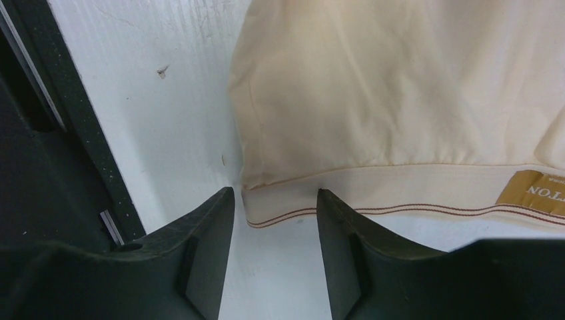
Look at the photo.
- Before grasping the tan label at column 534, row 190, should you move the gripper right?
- yes
